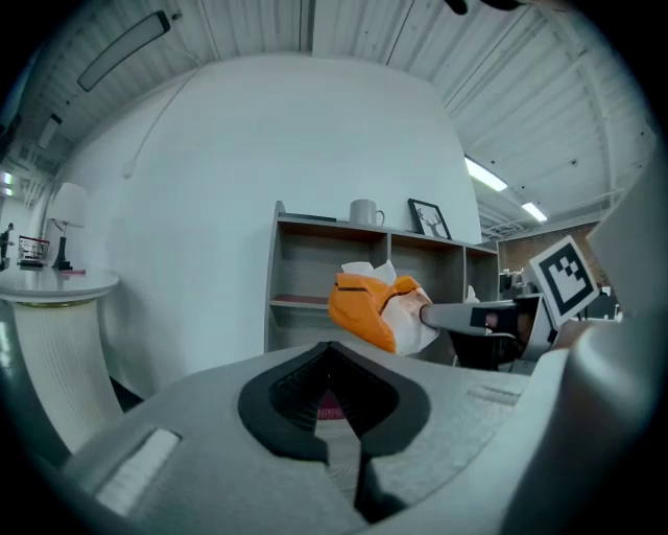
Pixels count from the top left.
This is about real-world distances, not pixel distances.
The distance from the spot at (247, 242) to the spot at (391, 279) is 48.9 cm.
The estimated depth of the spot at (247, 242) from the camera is 49.6 cm.
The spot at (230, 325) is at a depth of 46.5 cm.
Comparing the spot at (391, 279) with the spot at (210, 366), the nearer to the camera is the spot at (391, 279).
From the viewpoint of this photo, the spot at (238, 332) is 46.7 cm away.
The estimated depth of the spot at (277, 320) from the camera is 44.3 cm.
